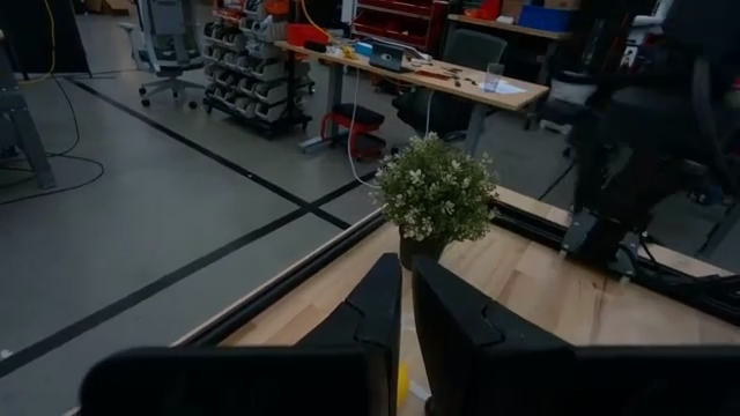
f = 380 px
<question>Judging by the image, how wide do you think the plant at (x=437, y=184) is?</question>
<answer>16.5 cm or so.</answer>
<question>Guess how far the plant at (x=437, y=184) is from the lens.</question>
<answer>I'd say 51.7 cm.</answer>
